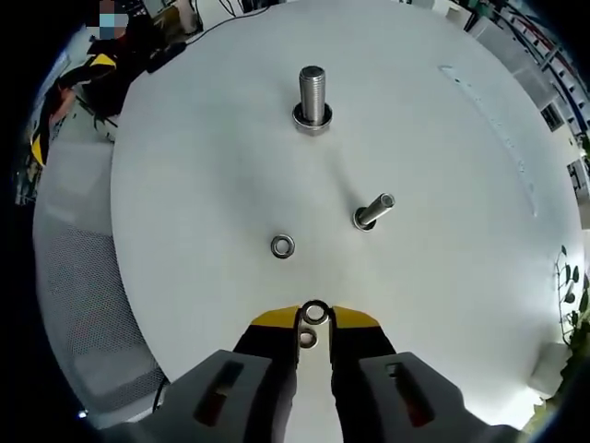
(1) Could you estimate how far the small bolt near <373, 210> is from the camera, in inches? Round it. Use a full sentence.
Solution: The camera sees the small bolt near <373, 210> at a depth of 5 in.
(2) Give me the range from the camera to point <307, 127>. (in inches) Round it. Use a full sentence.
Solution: The picture puts point <307, 127> at a depth of 6 in.
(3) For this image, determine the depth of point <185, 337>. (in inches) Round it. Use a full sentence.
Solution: The picture puts point <185, 337> at a depth of 6 in.
